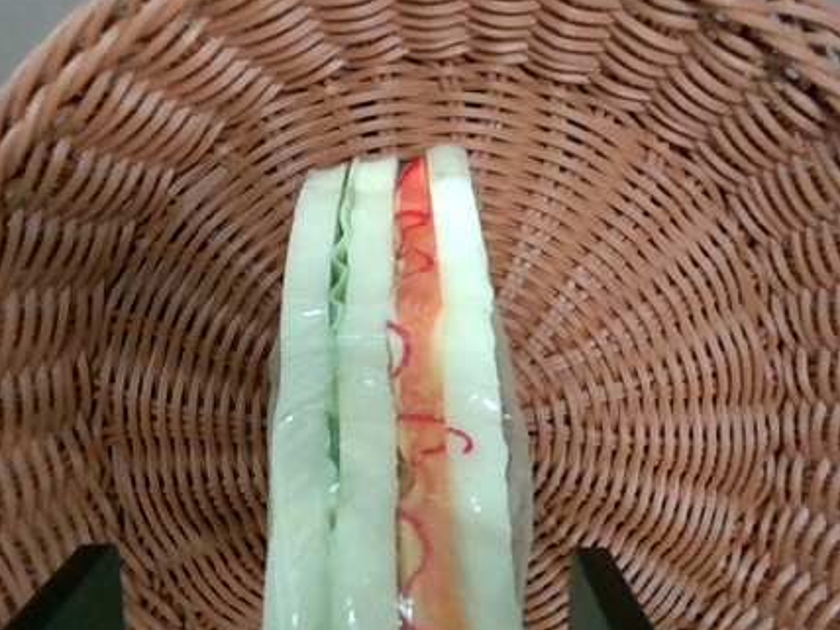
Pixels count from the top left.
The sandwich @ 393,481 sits 2 centimeters from the gripper's fingertips.
